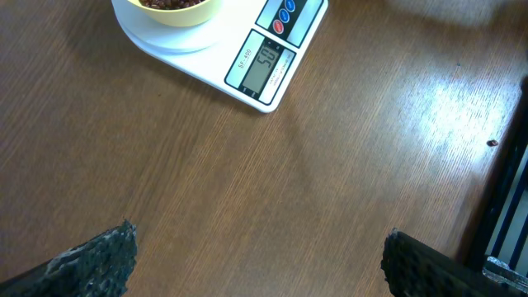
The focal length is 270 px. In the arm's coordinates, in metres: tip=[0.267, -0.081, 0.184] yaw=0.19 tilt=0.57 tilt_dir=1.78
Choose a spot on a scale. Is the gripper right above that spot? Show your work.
Scale: pixel (241, 52)
Spot straight below the gripper: (264, 201)
Error right in the image ≈ -0.027 m
Error up in the image ≈ 0.158 m
Image right, in the arm's axes = (cos(yaw), sin(yaw)) = (cos(0.19), sin(0.19)) = (0.982, 0.189)
Image up, in the arm's axes = (-sin(yaw), cos(yaw)) = (-0.189, 0.982)
Move = error right × image right + error up × image up = -0.027 × (0.982, 0.189) + 0.158 × (-0.189, 0.982) = (-0.056, 0.150) m
Target = tip + move = (0.267, -0.081) + (-0.056, 0.150) = (0.211, 0.069) m
Length of the move = √((-0.056)² + 0.150²) = 0.160 m
Lined up (within 0.02 m)? 0.160 ≥ 0.02, so no
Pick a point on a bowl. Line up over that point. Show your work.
Bowl: pixel (187, 16)
Spot straight below the gripper: (264, 201)
Error right in the image ≈ -0.070 m
Error up in the image ≈ 0.167 m
Image right, in the arm's axes = (cos(yaw), sin(yaw)) = (cos(0.19), sin(0.19)) = (0.982, 0.189)
Image up, in the arm's axes = (-sin(yaw), cos(yaw)) = (-0.189, 0.982)
Move = error right × image right + error up × image up = -0.070 × (0.982, 0.189) + 0.167 × (-0.189, 0.982) = (-0.100, 0.151) m
Target = tip + move = (0.267, -0.081) + (-0.100, 0.151) = (0.167, 0.070) m
Length of the move = √((-0.100)² + 0.151²) = 0.181 m
Lined up to begin with (within 0.02 m)? 0.181 ≥ 0.02, so no
